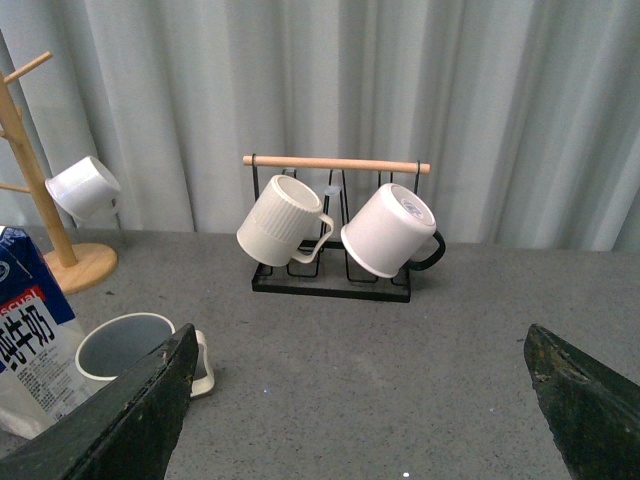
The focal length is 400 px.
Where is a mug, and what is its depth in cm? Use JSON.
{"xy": [394, 224], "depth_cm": 46.5}
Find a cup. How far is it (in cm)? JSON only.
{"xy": [287, 209], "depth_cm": 48.3}
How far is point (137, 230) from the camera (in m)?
0.727
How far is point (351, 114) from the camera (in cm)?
62.0
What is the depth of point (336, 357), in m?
0.464
